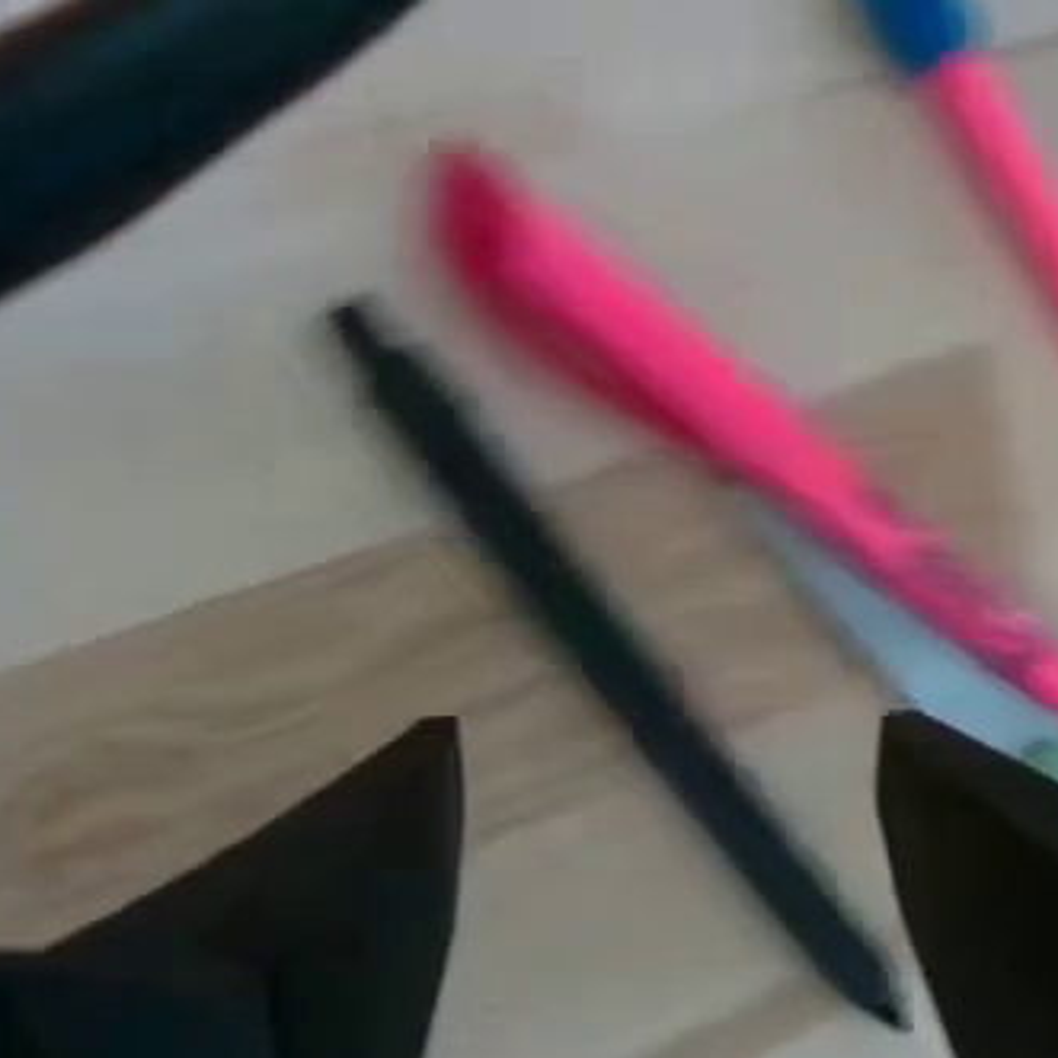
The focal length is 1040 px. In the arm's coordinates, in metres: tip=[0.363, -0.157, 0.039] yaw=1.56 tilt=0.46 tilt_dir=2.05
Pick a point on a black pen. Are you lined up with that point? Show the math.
Black pen: at (615, 692)
Where the gripper would land: (537, 679)
Offset right in the picture ≈ 0.011 m
Offset up in the picture ≈ -0.002 m
Picture right, in the arm's axes = (cos(yaw), sin(yaw)) = (cos(1.56), sin(1.56)) = (0.011, 1.000)
Picture up, in the arm's axes = (-sin(yaw), cos(yaw)) = (-1.000, 0.011)
Move = offset right · picture right + offset up · picture up = 0.011 · (0.011, 1.000) + (-0.002) · (-1.000, 0.011) = (0.002, 0.011) m
Target = tip + move = (0.363, -0.157) + (0.002, 0.011) = (0.365, -0.146) m
Distance to move = √(0.002² + 0.011²) = 0.011 m
Lined up (within 0.02 m)? 0.011 < 0.02, so yes
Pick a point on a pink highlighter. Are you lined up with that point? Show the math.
Pink highlighter: at (727, 417)
Where the gripper would land: (537, 679)
Offset right in the picture ≈ 0.027 m
Offset up in the picture ≈ 0.037 m
Picture right, in the arm's axes = (cos(yaw), sin(yaw)) = (cos(1.56), sin(1.56)) = (0.011, 1.000)
Picture up, in the arm's axes = (-sin(yaw), cos(yaw)) = (-1.000, 0.011)
Move = offset right · picture right + offset up · picture up = 0.027 · (0.011, 1.000) + 0.037 · (-1.000, 0.011) = (-0.037, 0.027) m
Target = tip + move = (0.363, -0.157) + (-0.037, 0.027) = (0.326, -0.130) m
Distance to move = √((-0.037)² + 0.027²) = 0.046 m
Lined up (within 0.02 m)? 0.046 ≥ 0.02, so no
